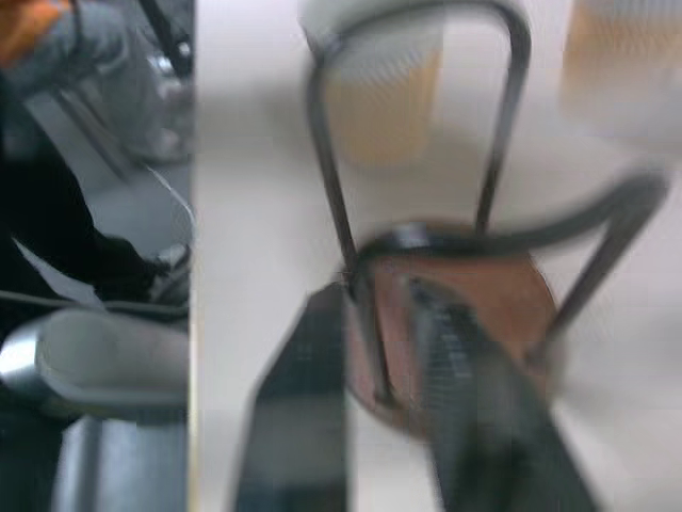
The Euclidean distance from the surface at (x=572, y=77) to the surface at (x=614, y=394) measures 7 inches.
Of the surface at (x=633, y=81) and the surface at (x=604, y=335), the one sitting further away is the surface at (x=633, y=81).
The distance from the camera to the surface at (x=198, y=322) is 9 inches.
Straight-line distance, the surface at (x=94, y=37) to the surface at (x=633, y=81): 46 inches.
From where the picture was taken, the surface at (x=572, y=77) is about 9 inches away.
